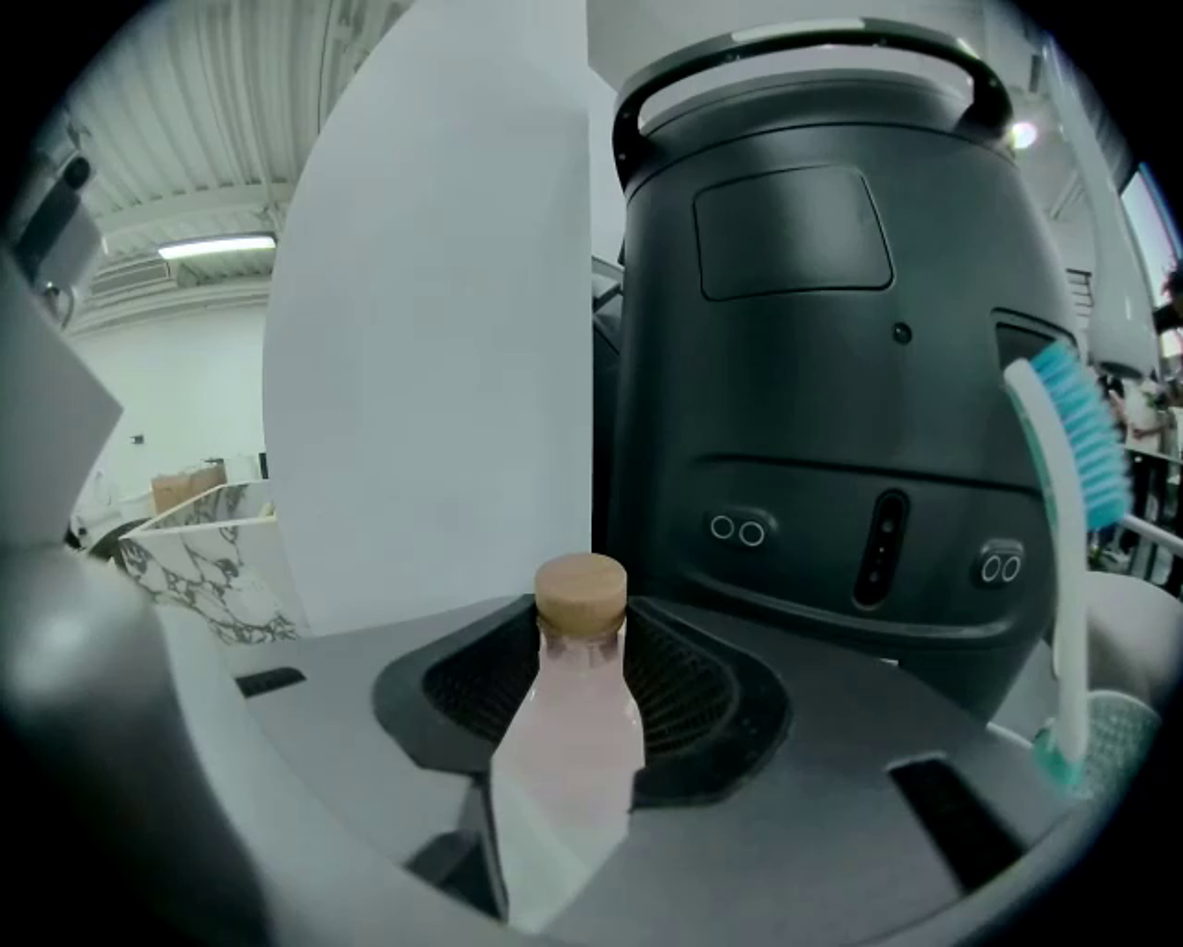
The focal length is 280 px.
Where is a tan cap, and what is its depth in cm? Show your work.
Pixel: (581, 590)
Endpoints: (536, 595), (625, 595)
Size in pixels = 625 - 536 = 89 px
Physical size ≈ 3.0 cm
Distance = focal length · physical size / size in pixels = 280 · 3.0 / 89 = 9.4 cm
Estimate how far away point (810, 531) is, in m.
0.18
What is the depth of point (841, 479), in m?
0.16
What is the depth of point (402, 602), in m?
0.16
